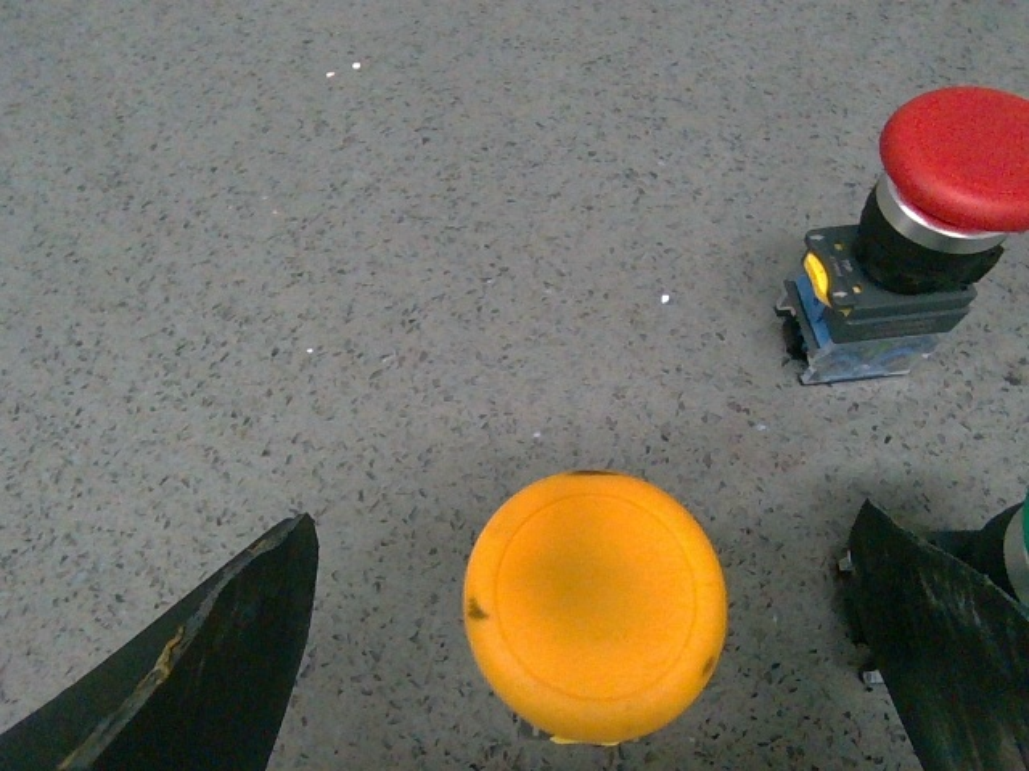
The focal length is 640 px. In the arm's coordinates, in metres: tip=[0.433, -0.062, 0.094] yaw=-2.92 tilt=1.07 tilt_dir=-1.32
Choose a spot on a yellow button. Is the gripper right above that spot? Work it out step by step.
Yellow button: pixel (594, 606)
Where the gripper would land: (578, 511)
Error right in the picture ~ 0.001 m
Error up in the picture ~ -0.017 m
Picture right, in the arm's axes = (cos(yaw), sin(yaw)) = (cos(-2.92), sin(-2.92)) = (-0.976, -0.220)
Picture up, in the arm's axes = (-sin(yaw), cos(yaw)) = (0.220, -0.976)
Move = error right * picture right + error up * picture up = 0.001 * (-0.976, -0.220) + (-0.017) * (0.220, -0.976) = (-0.005, 0.016) m
Target = tip + move = (0.433, -0.062) + (-0.005, 0.016) = (0.428, -0.046) m
Length of the move = sqrt((-0.005)**2 + 0.016**2) = 0.017 m
Lined up (within 0.02 m)? 0.017 < 0.02, so yes
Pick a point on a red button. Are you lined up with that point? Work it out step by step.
Red button: pixel (962, 158)
Where the gripper would land: (578, 511)
Error right in the picture ~ 0.081 m
Error up in the picture ~ 0.072 m
Picture right, in the arm's axes = (cos(yaw), sin(yaw)) = (cos(-2.92), sin(-2.92)) = (-0.976, -0.220)
Picture up, in the arm's axes = (-sin(yaw), cos(yaw)) = (0.220, -0.976)
Move = error right * picture right + error up * picture up = 0.081 * (-0.976, -0.220) + 0.072 * (0.220, -0.976) = (-0.063, -0.088) m
Target = tip + move = (0.433, -0.062) + (-0.063, -0.088) = (0.370, -0.150) m
Length of the move = sqrt((-0.063)**2 + (-0.088)**2) = 0.108 m
Lined up (within 0.02 m)? 0.108 >= 0.02, so no
